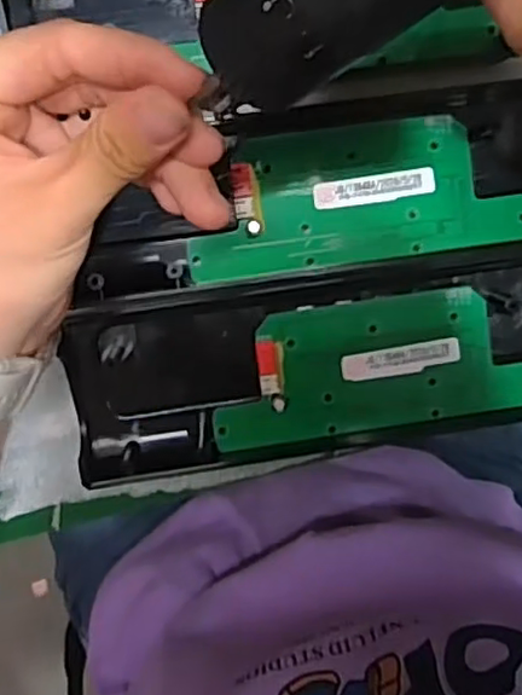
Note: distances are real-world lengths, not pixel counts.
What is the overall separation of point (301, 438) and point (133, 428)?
7.0cm

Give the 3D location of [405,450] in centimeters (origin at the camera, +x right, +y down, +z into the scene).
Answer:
(9.3, 6.5, 47.6)

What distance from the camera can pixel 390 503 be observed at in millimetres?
431

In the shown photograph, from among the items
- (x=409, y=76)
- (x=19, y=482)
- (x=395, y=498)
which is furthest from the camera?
(x=395, y=498)

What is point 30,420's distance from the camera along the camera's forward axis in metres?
0.309

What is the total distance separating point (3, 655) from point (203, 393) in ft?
3.340

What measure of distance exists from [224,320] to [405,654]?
0.146 m

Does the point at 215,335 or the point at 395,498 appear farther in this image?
the point at 395,498

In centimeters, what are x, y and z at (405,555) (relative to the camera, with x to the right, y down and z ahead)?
(6.4, 9.2, 33.4)

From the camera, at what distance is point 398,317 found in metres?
0.299

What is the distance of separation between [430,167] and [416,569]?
0.171 m

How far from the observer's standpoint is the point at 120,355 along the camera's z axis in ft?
0.995

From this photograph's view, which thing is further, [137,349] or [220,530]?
[220,530]

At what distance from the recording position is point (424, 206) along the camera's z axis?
293mm

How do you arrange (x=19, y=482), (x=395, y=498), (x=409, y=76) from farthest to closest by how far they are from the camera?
(x=395, y=498)
(x=19, y=482)
(x=409, y=76)

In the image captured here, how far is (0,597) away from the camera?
1.134m

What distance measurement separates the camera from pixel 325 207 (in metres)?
0.291

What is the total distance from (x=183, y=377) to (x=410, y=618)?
0.132 meters

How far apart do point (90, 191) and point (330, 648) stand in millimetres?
204

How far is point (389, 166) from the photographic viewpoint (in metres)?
0.291

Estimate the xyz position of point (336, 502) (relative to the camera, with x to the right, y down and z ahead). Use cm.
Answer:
(4.4, 9.0, 43.6)

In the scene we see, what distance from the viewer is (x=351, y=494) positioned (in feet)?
1.439

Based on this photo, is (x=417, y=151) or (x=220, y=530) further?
(x=220, y=530)
